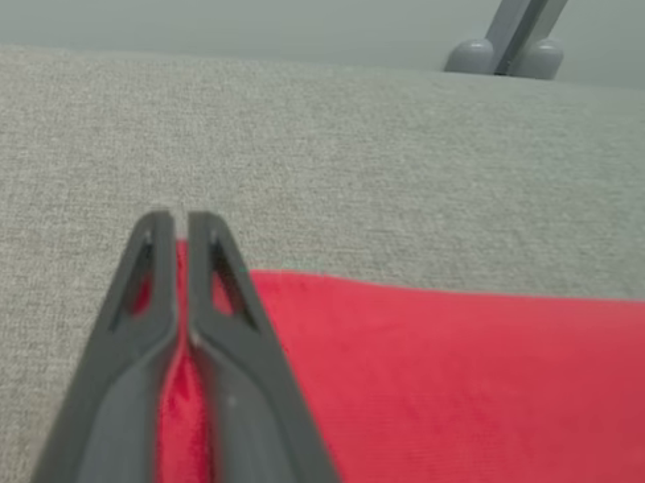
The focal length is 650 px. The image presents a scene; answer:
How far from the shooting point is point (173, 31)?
1.795 ft

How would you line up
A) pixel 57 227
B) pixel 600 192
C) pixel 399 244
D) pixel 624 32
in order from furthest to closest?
pixel 624 32, pixel 600 192, pixel 399 244, pixel 57 227

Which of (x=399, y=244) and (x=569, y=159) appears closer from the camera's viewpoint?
(x=399, y=244)

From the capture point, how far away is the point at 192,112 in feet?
0.860

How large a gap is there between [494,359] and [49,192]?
146 mm

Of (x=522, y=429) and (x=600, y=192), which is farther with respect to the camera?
(x=600, y=192)

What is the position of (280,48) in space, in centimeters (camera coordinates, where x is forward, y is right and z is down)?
(57.8, -3.7, -17.5)

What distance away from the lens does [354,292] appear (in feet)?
0.652

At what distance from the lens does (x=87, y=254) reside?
0.191 m

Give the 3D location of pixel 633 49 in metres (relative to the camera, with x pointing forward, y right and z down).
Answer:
(0.675, 0.299, -0.189)

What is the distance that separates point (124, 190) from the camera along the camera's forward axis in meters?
0.215

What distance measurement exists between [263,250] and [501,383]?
7.7cm

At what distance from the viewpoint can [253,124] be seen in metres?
0.265

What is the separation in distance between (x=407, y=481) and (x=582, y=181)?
16.8 centimetres

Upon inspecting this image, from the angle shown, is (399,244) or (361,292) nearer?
(361,292)

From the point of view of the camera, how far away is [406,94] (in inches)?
12.44

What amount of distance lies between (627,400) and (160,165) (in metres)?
0.159

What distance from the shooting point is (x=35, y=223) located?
195mm

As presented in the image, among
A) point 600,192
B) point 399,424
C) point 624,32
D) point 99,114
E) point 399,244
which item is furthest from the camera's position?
point 624,32

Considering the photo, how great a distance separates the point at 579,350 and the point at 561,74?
0.553 m

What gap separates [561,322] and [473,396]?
0.045m

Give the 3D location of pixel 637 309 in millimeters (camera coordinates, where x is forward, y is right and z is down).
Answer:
(225, 97, 21)

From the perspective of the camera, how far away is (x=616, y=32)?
2.162ft
